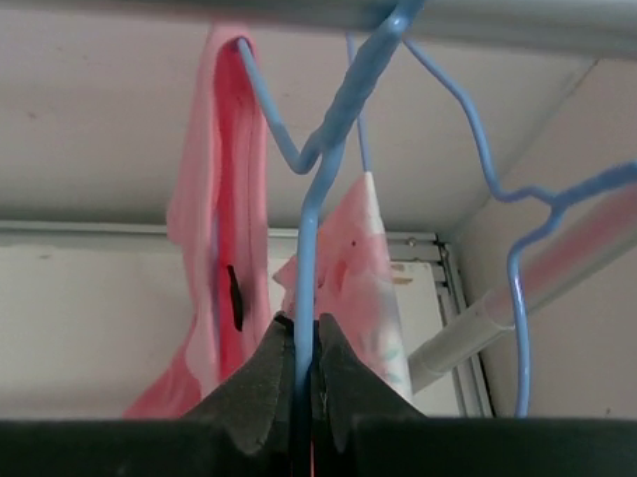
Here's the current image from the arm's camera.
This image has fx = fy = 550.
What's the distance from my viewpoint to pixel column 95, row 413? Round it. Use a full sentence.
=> Pixel column 95, row 413 is at a depth of 51 centimeters.
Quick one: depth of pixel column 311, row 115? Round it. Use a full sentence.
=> The photo places pixel column 311, row 115 at a depth of 53 centimeters.
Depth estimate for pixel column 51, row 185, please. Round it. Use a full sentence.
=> The range from the camera to pixel column 51, row 185 is 57 centimeters.
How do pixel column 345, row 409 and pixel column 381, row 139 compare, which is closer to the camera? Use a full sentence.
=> Pixel column 345, row 409 and pixel column 381, row 139 differ in depth, and the closer of them is pixel column 345, row 409.
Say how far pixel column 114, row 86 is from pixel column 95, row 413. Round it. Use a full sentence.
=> A string stretched from pixel column 114, row 86 to pixel column 95, row 413 would measure 30 centimeters.
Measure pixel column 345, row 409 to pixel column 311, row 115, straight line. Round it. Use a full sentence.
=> The segment joining pixel column 345, row 409 and pixel column 311, row 115 has a length of 47 centimeters.
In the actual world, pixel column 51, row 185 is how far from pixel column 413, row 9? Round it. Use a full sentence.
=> A string stretched from pixel column 51, row 185 to pixel column 413, row 9 would measure 56 centimeters.
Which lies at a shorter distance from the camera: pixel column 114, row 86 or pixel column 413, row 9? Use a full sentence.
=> Of pixel column 114, row 86 and pixel column 413, row 9, the one in front from the camera's view is pixel column 413, row 9.
